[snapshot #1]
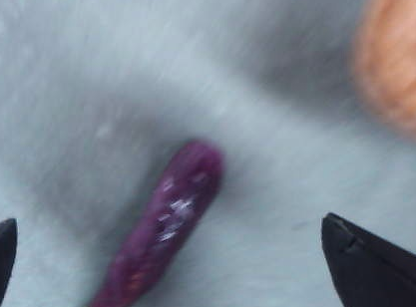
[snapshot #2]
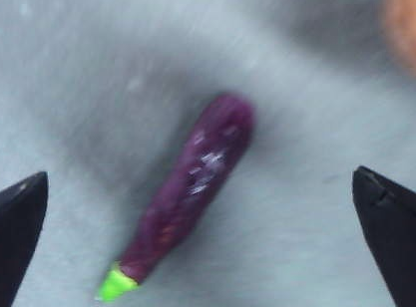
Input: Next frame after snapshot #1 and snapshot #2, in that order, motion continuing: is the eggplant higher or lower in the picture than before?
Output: higher
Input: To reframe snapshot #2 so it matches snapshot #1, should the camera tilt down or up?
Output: up
